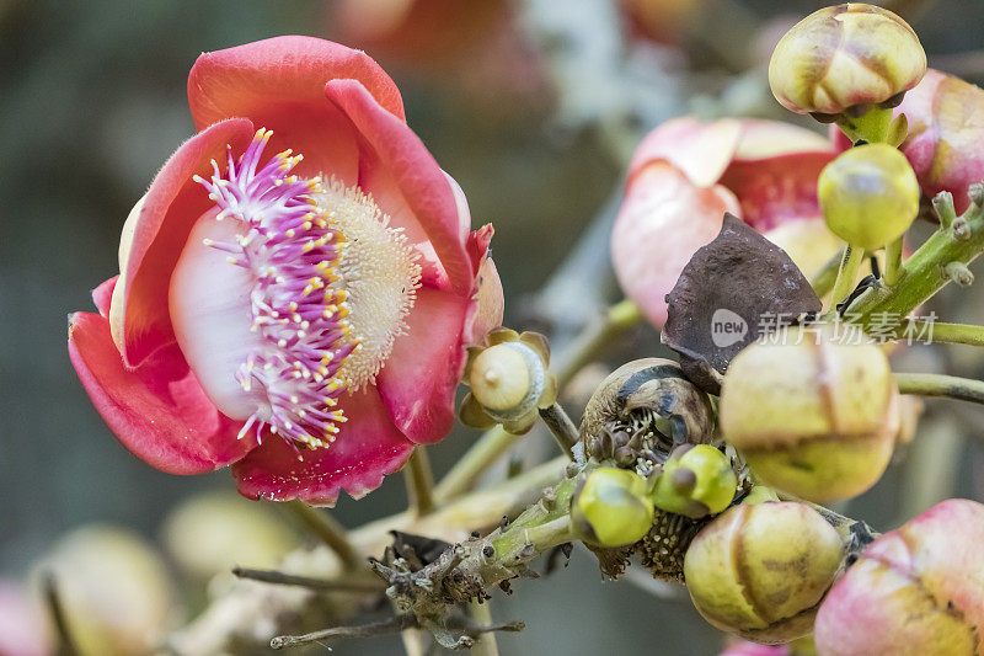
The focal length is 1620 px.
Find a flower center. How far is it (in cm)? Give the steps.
Location: (290, 294)
Endpoints: (268, 132), (295, 444)
Size in the image = √((295 − 268)² + (444 − 132)²) = 313 px
Real size ≈ 5.1 cm
Depth = focal length × real size ÷ size in the image = 1620 × 5.1 ÷ 313 = 26.4 cm
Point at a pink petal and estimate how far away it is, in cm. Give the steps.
Location: (164, 239)
Endpoints: (124, 362), (218, 123)
Size in the image = √((218 − 124)² + (362 − 123)²) = 257 px
Real size ≈ 4.1 cm
Depth = focal length × real size ÷ size in the image = 1620 × 4.1 ÷ 257 = 25.8 cm
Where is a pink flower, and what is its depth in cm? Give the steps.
Location: (290, 284)
Endpoints: (242, 491), (346, 48)
Size in the image = √((346 − 242)² + (491 − 48)²) = 455 px
Real size ≈ 7.4 cm
Depth = focal length × real size ÷ size in the image = 1620 × 7.4 ÷ 455 = 26.3 cm
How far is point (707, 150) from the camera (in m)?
0.31
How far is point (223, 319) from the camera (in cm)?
25.8
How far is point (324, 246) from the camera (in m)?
0.26
